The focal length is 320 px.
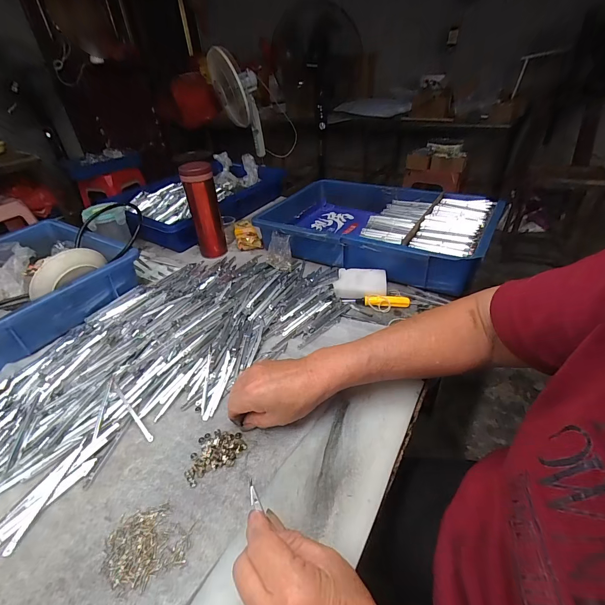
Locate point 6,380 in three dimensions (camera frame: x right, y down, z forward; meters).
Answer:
(-0.380, 0.100, 0.408)

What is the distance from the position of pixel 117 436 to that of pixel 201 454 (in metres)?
0.10

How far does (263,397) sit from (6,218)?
5.949 ft

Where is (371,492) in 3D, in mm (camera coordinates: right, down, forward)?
(62, 170, 294)

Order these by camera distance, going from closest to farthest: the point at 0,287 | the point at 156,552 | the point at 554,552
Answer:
the point at 554,552 → the point at 156,552 → the point at 0,287

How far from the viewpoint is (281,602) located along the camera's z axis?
0.607ft

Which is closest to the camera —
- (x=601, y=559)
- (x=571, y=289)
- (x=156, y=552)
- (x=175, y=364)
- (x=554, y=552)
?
(x=601, y=559)

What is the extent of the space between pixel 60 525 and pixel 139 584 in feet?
0.32

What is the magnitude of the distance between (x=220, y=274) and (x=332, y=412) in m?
0.33

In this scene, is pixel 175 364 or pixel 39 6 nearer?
pixel 175 364

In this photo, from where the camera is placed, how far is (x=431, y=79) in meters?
1.54

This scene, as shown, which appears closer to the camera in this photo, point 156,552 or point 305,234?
point 156,552

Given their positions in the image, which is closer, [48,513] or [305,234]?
[48,513]

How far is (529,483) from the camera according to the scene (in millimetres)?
222

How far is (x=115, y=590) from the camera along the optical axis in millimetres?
254

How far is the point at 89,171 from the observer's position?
167.6cm

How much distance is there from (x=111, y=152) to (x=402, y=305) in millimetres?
1868

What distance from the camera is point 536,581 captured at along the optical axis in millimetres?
200

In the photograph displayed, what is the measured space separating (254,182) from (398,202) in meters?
0.37

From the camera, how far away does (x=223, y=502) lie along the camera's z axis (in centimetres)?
29.8

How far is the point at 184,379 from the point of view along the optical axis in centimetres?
40.7

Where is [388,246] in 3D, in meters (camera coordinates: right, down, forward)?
(0.136, -0.090, 0.501)

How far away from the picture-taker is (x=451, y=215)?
584mm
